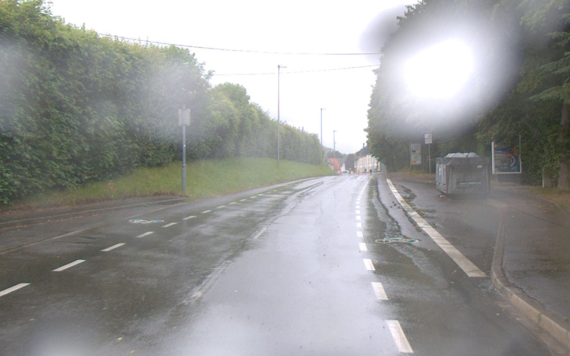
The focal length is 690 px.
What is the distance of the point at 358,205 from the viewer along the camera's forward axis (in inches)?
881

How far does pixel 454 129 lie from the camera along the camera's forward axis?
42.8 meters

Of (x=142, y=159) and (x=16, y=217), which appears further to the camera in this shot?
(x=142, y=159)

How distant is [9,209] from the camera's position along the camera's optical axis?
54.8 ft

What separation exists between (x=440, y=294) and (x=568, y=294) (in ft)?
4.51

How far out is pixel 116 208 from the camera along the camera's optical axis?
19515mm

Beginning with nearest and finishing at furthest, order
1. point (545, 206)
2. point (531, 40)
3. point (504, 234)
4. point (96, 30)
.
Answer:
point (504, 234), point (545, 206), point (96, 30), point (531, 40)

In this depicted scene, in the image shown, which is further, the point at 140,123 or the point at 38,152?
the point at 140,123

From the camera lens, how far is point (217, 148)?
3736 cm

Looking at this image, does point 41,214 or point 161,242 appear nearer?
point 41,214

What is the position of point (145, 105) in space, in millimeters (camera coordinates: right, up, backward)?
(-4862, 2407, -24418)

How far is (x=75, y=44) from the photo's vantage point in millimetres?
18828

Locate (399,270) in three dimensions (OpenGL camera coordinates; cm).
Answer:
(154, -118, -929)

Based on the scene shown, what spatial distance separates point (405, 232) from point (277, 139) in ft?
161

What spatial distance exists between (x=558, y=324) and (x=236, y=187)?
25370mm

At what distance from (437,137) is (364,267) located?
41.3 m

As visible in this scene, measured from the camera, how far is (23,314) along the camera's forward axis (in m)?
17.0

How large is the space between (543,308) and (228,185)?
80.9 ft

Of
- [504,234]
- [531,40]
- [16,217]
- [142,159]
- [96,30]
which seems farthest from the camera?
[142,159]

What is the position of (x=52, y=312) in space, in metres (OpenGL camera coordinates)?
(-5.98, -3.29, -18.30)

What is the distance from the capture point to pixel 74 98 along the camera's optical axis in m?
19.7

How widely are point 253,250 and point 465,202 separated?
14.0 metres

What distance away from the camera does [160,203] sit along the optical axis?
2208 cm
